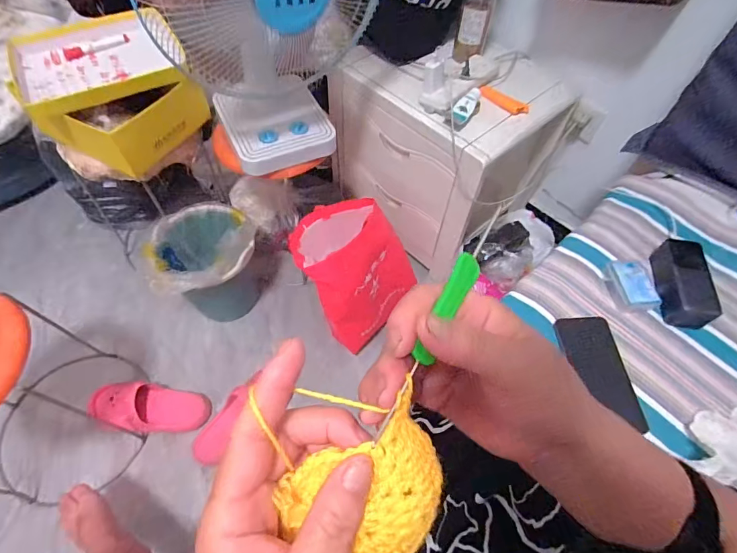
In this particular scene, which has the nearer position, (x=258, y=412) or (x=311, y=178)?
(x=258, y=412)

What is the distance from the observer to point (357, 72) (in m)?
1.072

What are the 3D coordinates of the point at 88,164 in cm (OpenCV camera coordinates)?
(-63.4, -25.4, 93.5)

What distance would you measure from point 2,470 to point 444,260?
3.931ft

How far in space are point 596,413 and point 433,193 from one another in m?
0.893

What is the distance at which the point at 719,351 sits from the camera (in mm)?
603

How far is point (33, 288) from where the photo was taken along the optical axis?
49.21 inches

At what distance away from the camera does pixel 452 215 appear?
1.047m

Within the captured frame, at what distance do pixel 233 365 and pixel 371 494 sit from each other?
1.033 meters

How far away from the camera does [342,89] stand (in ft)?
3.649

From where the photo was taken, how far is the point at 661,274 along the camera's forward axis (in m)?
0.646

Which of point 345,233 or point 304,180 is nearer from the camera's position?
point 345,233

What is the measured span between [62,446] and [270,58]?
1044 mm

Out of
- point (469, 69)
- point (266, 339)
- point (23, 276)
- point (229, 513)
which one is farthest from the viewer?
point (23, 276)

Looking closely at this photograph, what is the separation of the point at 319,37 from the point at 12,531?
56.20 inches

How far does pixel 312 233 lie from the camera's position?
1018 mm

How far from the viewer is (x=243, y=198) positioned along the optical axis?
1.245 m

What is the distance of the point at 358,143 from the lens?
118.3 cm

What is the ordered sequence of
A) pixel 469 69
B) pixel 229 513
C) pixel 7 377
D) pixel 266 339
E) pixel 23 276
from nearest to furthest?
pixel 229 513 < pixel 7 377 < pixel 469 69 < pixel 266 339 < pixel 23 276

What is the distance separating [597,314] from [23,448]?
1.285 m

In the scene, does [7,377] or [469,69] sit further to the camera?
[469,69]

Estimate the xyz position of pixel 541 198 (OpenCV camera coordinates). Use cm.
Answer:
(55.8, -25.0, 133.5)

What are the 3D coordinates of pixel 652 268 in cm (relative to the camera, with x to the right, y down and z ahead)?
(45.5, -1.3, 66.2)
